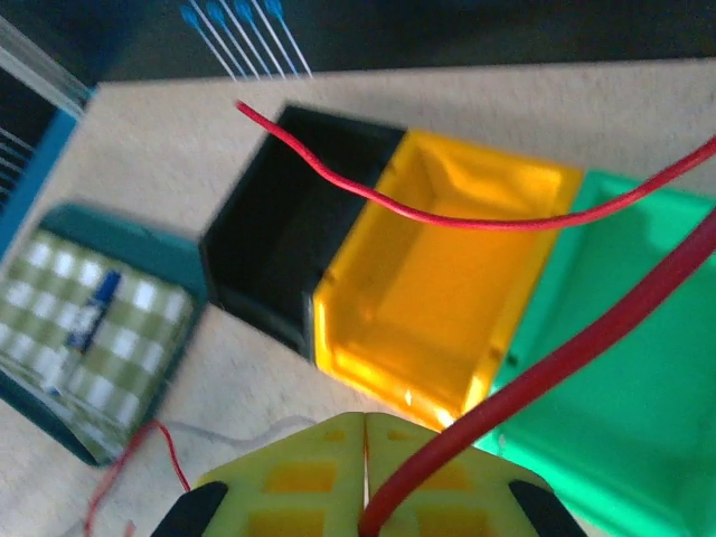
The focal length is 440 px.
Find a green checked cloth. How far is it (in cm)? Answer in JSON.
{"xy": [53, 276], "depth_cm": 49.9}
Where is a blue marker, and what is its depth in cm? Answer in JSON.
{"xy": [85, 324], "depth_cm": 43.2}
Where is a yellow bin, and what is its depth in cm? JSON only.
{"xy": [418, 302], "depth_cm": 34.1}
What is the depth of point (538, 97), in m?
0.375
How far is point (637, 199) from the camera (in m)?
0.220
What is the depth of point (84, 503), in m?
0.385
